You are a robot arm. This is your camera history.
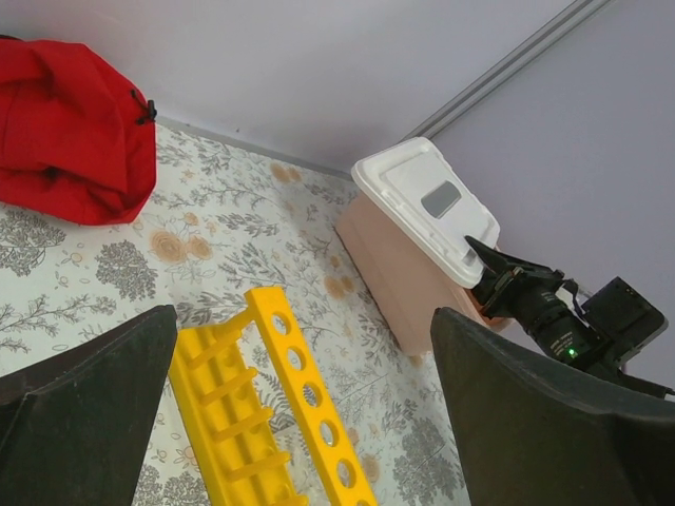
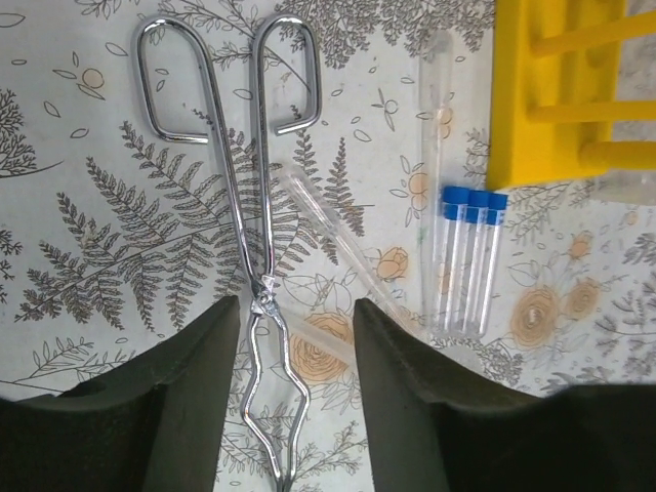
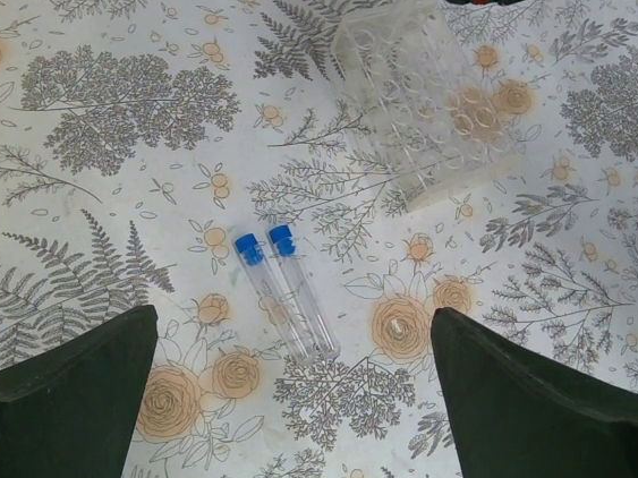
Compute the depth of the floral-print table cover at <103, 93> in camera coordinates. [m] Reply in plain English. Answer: Looking through the camera, the floral-print table cover at <103, 93> is about 0.303 m away.
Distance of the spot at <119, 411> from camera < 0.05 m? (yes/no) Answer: No.
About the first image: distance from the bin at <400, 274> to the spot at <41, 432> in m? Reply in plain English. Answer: Between the bin at <400, 274> and the spot at <41, 432>, the distance is 0.607 m.
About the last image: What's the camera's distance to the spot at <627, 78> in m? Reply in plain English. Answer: Seen from the camera, the spot at <627, 78> lies at a depth of 0.419 m.
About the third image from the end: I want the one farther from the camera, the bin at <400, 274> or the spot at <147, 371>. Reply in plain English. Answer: Checking the bin at <400, 274> against the spot at <147, 371>, the farther from the camera turns out to be the bin at <400, 274>.
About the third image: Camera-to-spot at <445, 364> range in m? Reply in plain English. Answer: Relative to the camera, the spot at <445, 364> sits at a depth of 0.138 m.
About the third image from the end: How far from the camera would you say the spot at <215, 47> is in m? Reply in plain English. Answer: From where the picture was taken, the spot at <215, 47> is about 0.520 m away.
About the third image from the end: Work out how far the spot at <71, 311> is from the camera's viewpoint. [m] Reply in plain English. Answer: The camera depth at the spot at <71, 311> is 0.340 m.
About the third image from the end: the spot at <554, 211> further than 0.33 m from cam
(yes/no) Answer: Yes.
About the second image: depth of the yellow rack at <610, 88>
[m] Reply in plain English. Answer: The camera sees the yellow rack at <610, 88> at a depth of 0.252 m.
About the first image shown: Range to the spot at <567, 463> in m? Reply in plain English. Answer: The spot at <567, 463> is at a depth of 0.074 m.
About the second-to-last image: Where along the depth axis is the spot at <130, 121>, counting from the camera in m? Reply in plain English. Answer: The camera depth at the spot at <130, 121> is 0.171 m.
